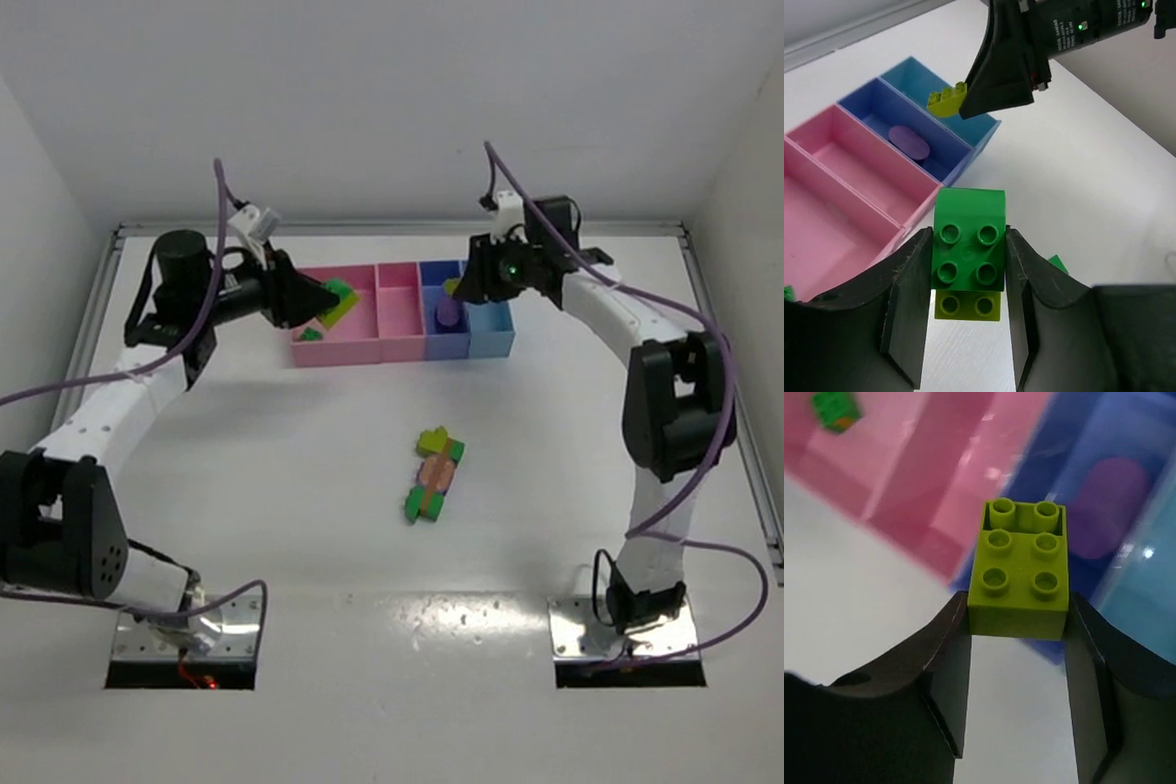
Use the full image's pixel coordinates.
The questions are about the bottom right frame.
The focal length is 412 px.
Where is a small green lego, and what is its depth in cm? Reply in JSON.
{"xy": [836, 405], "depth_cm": 33.2}
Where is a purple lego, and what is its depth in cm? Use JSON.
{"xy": [1107, 509], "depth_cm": 23.8}
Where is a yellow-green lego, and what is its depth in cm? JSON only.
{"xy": [1024, 566], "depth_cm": 13.3}
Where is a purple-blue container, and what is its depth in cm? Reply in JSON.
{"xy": [1144, 399], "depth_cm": 26.4}
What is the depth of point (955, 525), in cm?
31.0
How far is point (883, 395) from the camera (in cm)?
33.7
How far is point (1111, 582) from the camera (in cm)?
20.3
